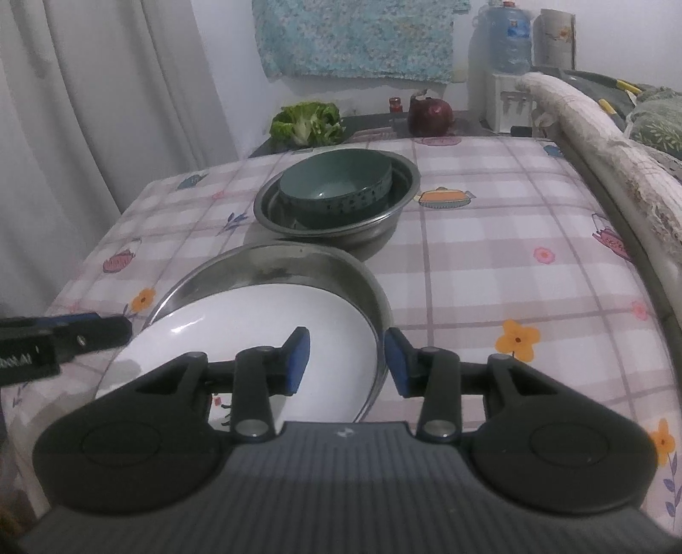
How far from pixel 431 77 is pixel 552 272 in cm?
193.5

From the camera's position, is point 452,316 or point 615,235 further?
point 615,235

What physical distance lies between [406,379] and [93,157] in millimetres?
1546

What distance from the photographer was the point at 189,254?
0.356 meters

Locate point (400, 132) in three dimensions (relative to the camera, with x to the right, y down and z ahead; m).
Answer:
(0.123, -0.281, 0.667)

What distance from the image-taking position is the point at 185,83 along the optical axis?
1427mm

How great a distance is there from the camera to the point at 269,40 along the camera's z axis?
1.738 meters

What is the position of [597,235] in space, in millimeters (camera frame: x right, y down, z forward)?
(266, -24, 258)

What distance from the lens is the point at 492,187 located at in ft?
1.147

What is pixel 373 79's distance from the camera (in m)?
1.847

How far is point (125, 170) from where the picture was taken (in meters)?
1.216

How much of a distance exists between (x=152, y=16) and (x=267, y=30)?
2.663 feet

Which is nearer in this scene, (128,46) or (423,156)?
(423,156)

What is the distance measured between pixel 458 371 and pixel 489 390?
0.43 inches

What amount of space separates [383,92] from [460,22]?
71.9 cm

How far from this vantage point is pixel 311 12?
1.563m

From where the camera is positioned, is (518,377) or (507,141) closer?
(518,377)

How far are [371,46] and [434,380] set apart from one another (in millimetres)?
2113

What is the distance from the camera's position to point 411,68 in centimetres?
173.1

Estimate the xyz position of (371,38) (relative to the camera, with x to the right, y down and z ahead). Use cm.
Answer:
(15.9, -137.7, 164.4)

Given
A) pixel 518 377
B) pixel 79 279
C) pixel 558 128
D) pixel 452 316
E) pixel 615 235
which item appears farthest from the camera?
pixel 558 128

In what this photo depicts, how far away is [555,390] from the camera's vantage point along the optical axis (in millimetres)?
62

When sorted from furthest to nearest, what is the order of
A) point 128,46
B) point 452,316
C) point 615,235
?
point 128,46 > point 615,235 > point 452,316
